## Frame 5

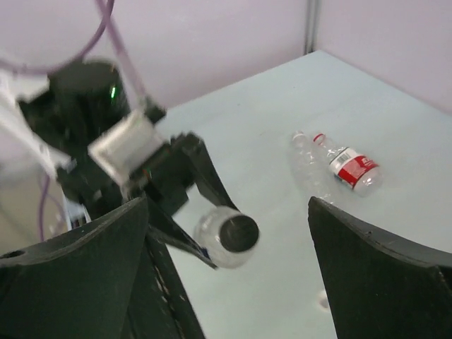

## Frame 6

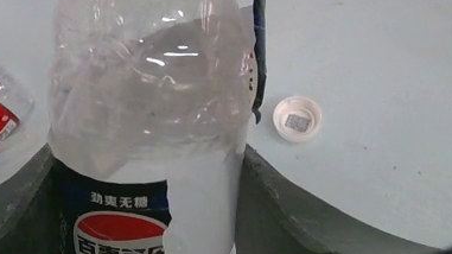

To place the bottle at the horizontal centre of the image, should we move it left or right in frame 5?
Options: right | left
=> left
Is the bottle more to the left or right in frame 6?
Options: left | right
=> left
